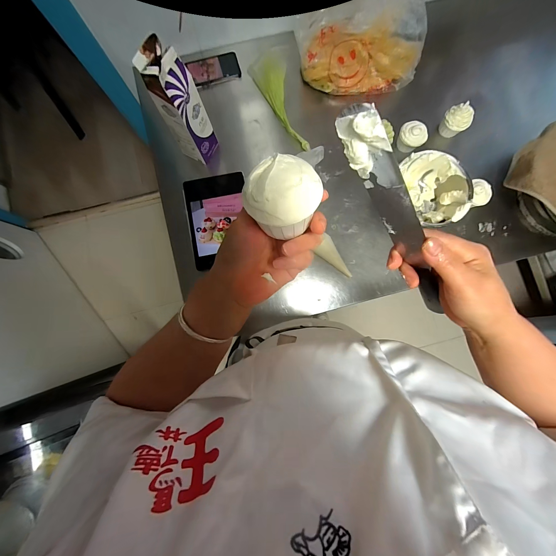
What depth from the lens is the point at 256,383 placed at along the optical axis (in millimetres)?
215

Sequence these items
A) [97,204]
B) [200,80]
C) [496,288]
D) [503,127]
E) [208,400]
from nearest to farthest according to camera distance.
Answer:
[208,400]
[496,288]
[200,80]
[503,127]
[97,204]

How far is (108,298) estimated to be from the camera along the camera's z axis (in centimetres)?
126.6

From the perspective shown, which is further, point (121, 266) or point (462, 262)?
point (121, 266)

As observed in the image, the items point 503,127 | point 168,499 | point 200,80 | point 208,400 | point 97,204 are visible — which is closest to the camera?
point 168,499

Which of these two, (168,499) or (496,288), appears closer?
(168,499)

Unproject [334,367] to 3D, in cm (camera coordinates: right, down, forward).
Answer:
(5.2, 8.2, 22.7)

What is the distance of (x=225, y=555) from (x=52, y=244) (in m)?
1.527

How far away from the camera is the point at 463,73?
1.159m

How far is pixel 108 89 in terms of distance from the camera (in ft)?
2.217

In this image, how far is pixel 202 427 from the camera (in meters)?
0.188

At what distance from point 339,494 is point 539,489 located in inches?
4.81

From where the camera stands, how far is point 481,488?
5.93 inches

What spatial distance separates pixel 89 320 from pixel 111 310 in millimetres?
106

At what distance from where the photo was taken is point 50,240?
1.189m

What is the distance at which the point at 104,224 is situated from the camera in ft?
4.266

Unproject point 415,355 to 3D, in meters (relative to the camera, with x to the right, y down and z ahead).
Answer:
(0.134, 0.076, 0.241)

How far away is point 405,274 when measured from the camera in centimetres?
27.2

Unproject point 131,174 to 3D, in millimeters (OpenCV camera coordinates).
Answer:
(-835, -593, 1414)

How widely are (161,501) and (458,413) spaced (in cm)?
21.5

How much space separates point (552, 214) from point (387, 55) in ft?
1.761

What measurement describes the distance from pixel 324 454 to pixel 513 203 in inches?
32.02

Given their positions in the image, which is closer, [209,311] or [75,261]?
[209,311]
